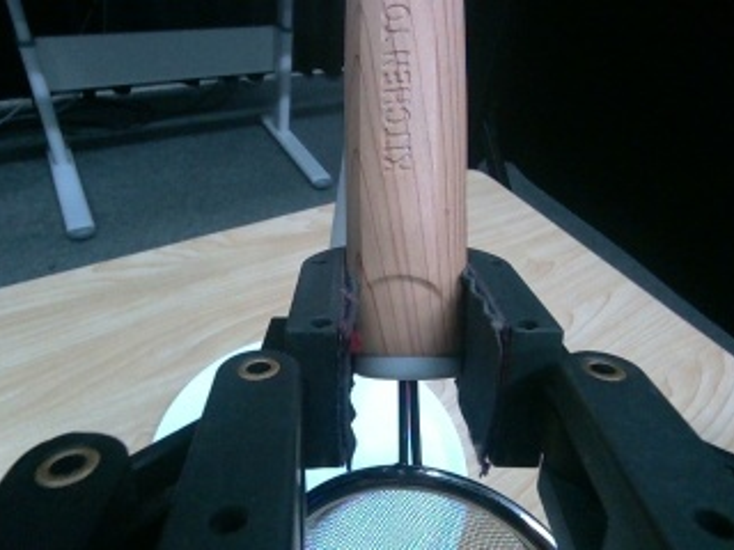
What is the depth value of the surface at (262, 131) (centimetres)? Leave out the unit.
186

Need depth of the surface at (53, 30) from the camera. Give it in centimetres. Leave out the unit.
155

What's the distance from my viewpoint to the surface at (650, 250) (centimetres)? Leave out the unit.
148

